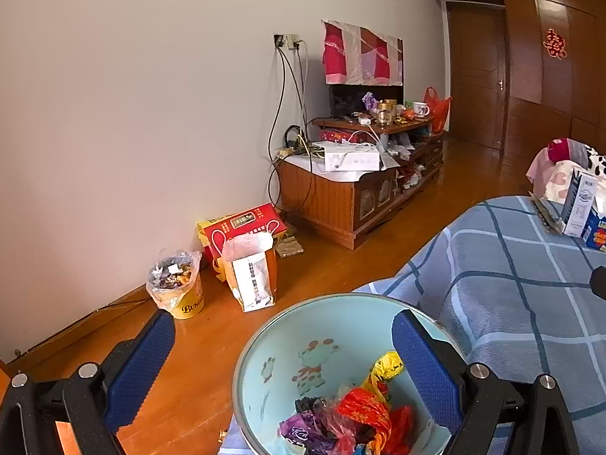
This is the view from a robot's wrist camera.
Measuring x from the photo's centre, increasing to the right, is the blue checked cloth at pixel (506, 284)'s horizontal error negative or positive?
positive
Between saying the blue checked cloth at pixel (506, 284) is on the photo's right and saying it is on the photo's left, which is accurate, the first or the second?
the first
